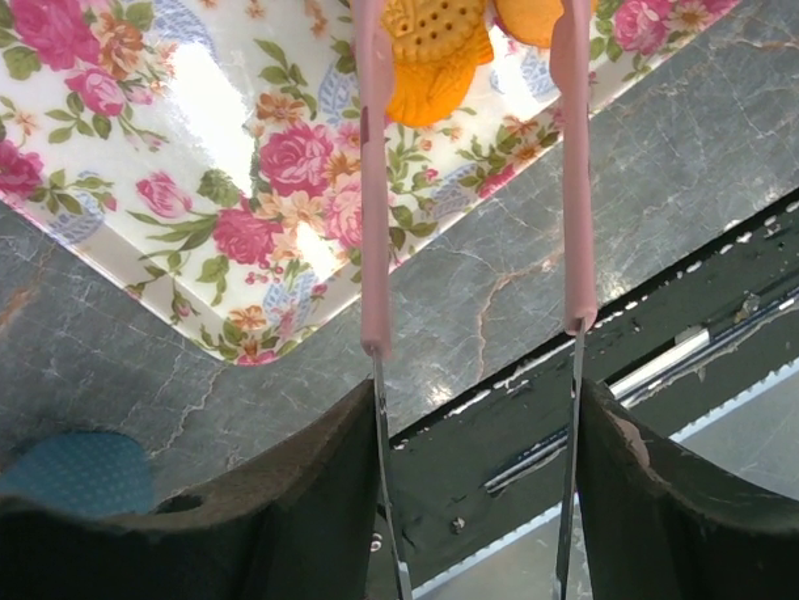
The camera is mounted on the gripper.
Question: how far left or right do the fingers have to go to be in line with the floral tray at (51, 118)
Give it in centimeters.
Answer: 15.2 cm left.

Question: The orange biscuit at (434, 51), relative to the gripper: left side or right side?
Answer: Left.

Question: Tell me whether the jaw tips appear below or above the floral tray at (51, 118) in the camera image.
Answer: Below.

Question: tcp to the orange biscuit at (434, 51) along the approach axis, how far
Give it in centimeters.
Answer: 11.8 cm.

